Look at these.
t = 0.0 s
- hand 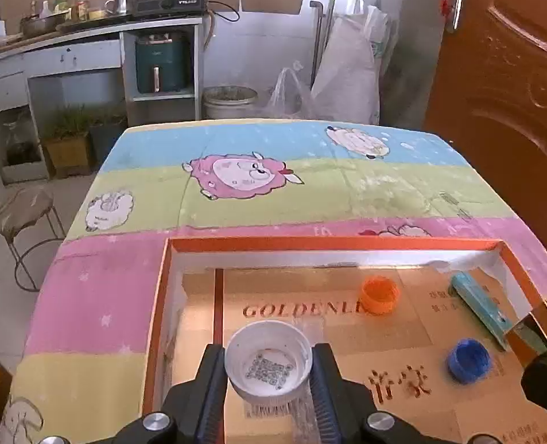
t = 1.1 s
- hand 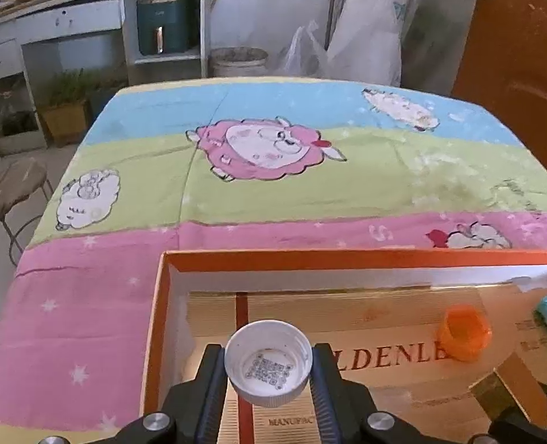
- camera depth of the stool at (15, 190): 83.4 cm.
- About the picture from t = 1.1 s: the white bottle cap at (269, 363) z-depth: 11.4 cm.
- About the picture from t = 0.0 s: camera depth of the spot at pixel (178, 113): 157.9 cm.
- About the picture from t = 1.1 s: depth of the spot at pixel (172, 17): 126.2 cm.
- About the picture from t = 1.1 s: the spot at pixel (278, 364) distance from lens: 11.4 cm.
